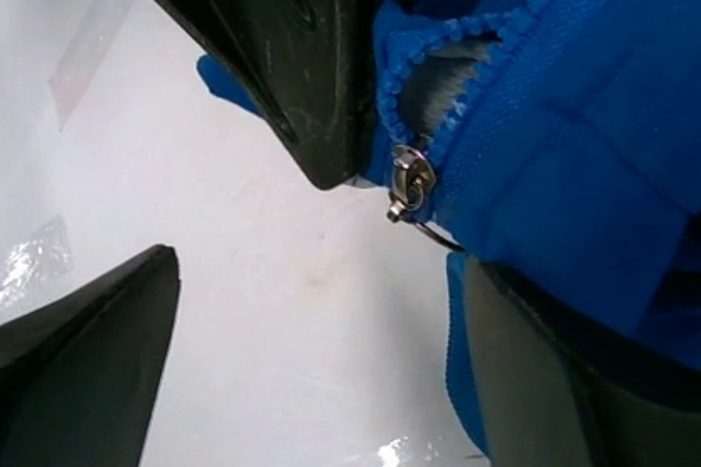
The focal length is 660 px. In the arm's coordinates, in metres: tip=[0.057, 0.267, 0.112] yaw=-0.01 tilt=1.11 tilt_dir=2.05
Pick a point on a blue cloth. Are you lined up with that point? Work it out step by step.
Blue cloth: at (684, 61)
Going straight down, the gripper lands at: (531, 245)
Error right in the picture: about 0.080 m
Error up in the picture: about 0.033 m
Picture right, in the arm's axes = (cos(yaw), sin(yaw)) = (cos(-0.01), sin(-0.01)) = (1.000, -0.010)
Picture up, in the arm's axes = (-sin(yaw), cos(yaw)) = (0.010, 1.000)
Move = error right * picture right + error up * picture up = 0.080 * (1.000, -0.010) + 0.033 * (0.010, 1.000) = (0.080, 0.032) m
Goal = tip + move = (0.057, 0.267) + (0.080, 0.032) = (0.137, 0.299) m
Distance to move = sqrt(0.080^2 + 0.032^2) = 0.086 m
Lined up (within 0.02 m)? 0.086 >= 0.02, so no
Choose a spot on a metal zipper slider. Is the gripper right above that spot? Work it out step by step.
Metal zipper slider: at (410, 184)
Going straight down, the gripper lands at: (531, 245)
Error right in the picture: about 0.034 m, after correcting for the viewing angle (in raw pixels, the point is left of the landing spot)
Error up in the picture: about 0.017 m
Picture right, in the arm's axes = (cos(yaw), sin(yaw)) = (cos(-0.01), sin(-0.01)) = (1.000, -0.010)
Picture up, in the arm's axes = (-sin(yaw), cos(yaw)) = (0.010, 1.000)
Move = error right * picture right + error up * picture up = 0.034 * (1.000, -0.010) + 0.017 * (0.010, 1.000) = (0.034, 0.017) m
Goal = tip + move = (0.057, 0.267) + (0.034, 0.017) = (0.091, 0.284) m
Distance to move = sqrt(0.034^2 + 0.017^2) = 0.038 m
Lined up (within 0.02 m)? 0.038 >= 0.02, so no
